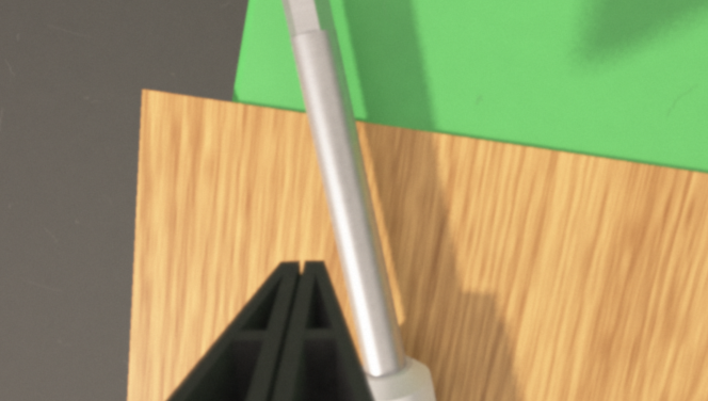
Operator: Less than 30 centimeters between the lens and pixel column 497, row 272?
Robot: yes
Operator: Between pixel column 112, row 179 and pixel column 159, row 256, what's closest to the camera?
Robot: pixel column 159, row 256
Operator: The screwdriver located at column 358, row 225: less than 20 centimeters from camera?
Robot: yes
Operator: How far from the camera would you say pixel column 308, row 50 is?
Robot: approximately 11.5 centimeters
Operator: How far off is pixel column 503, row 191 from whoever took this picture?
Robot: approximately 13.0 centimeters
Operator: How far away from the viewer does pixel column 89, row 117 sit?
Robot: approximately 89.3 centimeters
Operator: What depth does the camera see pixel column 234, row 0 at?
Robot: approximately 82.8 centimeters
